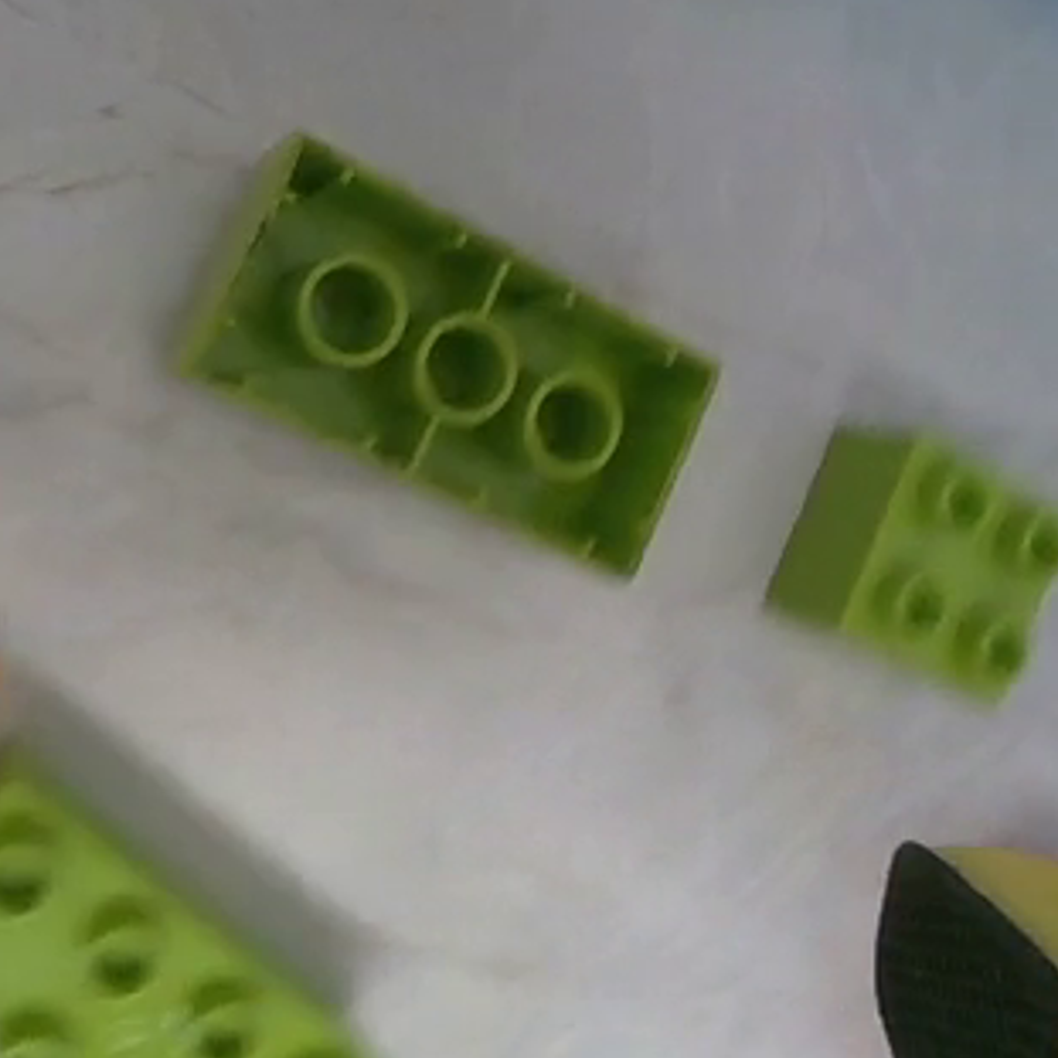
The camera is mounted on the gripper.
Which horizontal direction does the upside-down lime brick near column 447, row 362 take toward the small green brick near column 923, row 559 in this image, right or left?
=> Right
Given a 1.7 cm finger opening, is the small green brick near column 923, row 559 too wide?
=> Yes
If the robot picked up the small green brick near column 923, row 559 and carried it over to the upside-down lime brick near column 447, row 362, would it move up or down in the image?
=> Up
